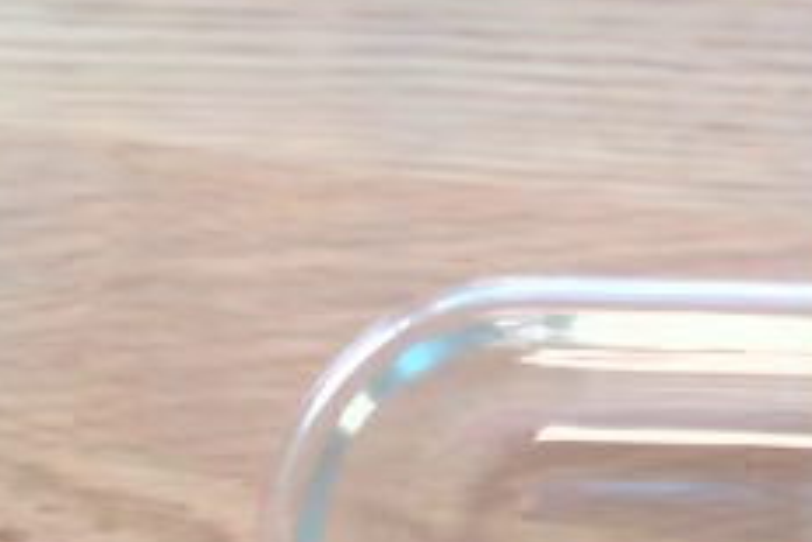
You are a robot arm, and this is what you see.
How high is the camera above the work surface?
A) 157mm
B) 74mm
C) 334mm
C
